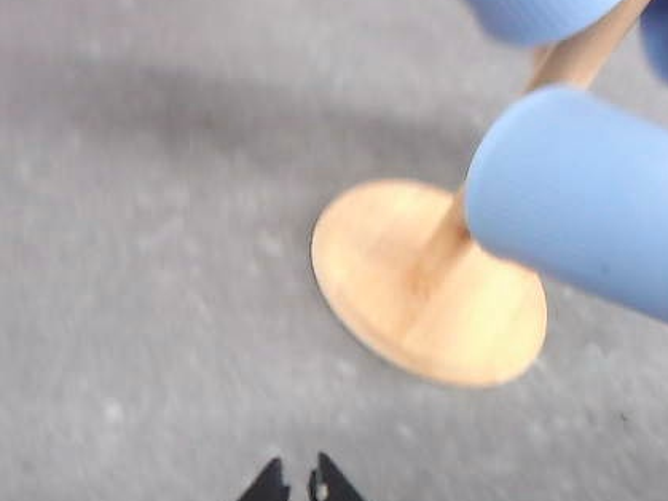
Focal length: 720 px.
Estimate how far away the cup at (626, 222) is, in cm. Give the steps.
Actual size ≈ 6.9 cm
Edges: (599, 293), (664, 129)
Apparent size = √((664 - 599)² + (293 - 129)²) = 176 px
Depth = focal length · actual size / apparent size = 720 · 6.9 / 176 = 28.2 cm
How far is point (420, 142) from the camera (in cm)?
54.6
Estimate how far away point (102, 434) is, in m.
0.321
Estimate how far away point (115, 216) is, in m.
0.405
